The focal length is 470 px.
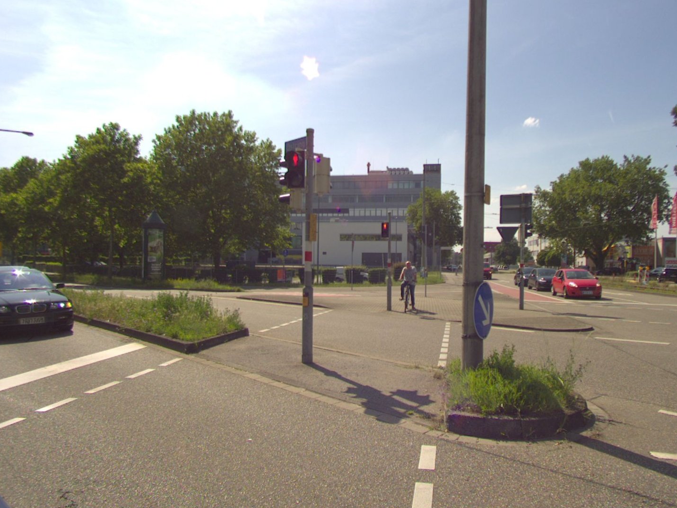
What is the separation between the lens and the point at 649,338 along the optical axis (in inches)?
405

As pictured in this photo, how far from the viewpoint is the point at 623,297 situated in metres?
24.1

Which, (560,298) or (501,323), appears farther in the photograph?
(560,298)

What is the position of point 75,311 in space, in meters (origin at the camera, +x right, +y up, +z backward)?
(-6.79, -1.46, -12.49)

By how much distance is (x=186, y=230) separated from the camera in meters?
39.9

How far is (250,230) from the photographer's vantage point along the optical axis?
140ft

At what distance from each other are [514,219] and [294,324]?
1021cm

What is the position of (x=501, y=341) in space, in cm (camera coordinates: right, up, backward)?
(348, -180, -991)

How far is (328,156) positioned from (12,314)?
7.26 m

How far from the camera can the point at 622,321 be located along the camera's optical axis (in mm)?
13441

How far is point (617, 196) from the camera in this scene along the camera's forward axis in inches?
3073

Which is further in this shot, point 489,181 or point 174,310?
point 174,310

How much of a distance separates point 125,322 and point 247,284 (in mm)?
29377

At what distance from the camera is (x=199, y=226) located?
41862 mm

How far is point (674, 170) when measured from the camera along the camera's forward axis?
186ft

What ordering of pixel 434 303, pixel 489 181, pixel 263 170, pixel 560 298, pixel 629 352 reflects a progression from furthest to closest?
pixel 263 170 → pixel 560 298 → pixel 434 303 → pixel 629 352 → pixel 489 181

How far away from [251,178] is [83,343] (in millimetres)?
38274

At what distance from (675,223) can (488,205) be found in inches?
2838

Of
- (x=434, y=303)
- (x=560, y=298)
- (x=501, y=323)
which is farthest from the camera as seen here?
(x=560, y=298)

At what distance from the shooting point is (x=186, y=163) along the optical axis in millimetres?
45353

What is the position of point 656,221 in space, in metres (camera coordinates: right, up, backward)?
(47.00, 4.67, -68.03)

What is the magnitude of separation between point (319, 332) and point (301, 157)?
5.13m

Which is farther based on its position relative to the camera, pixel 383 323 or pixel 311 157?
pixel 383 323
